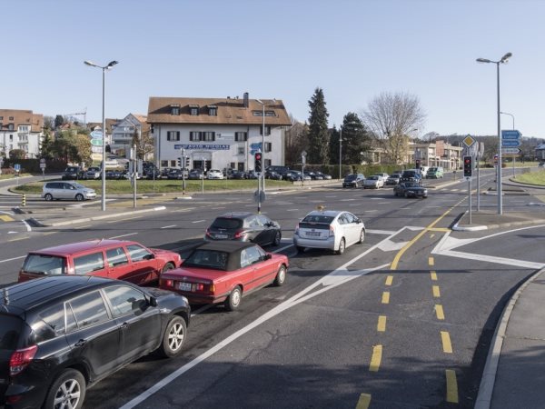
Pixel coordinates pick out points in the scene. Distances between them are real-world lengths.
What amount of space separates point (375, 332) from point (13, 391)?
6073 millimetres

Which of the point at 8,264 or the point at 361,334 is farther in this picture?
the point at 8,264

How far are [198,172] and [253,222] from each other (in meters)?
51.9

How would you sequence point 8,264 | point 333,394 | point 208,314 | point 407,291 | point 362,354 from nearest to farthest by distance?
point 333,394, point 362,354, point 208,314, point 407,291, point 8,264

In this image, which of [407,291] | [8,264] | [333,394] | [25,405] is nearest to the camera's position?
[25,405]

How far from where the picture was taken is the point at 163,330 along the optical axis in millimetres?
7715

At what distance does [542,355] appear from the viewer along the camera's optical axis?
7.85 m

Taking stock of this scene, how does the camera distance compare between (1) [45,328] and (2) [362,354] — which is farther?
(2) [362,354]

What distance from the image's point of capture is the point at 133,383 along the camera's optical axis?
6.99m

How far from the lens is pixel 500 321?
9.62 meters

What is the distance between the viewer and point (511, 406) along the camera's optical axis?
6.20m

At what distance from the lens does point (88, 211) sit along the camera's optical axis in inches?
1331

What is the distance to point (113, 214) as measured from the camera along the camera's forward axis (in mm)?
31828

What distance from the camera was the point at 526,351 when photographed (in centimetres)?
805

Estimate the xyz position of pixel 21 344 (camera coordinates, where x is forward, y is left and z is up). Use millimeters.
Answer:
(5574, 2775, -1551)

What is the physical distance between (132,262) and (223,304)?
2.62 meters

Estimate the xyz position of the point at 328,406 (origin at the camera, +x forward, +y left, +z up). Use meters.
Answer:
(6.33, -0.70, -2.54)

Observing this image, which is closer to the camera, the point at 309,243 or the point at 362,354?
the point at 362,354

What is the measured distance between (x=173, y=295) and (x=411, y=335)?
4.28m

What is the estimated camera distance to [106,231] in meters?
24.0

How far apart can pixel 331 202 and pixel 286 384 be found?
34763mm

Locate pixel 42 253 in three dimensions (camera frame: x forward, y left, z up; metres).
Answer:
(10.41, 4.75, -1.00)

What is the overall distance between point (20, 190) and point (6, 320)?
5247 cm
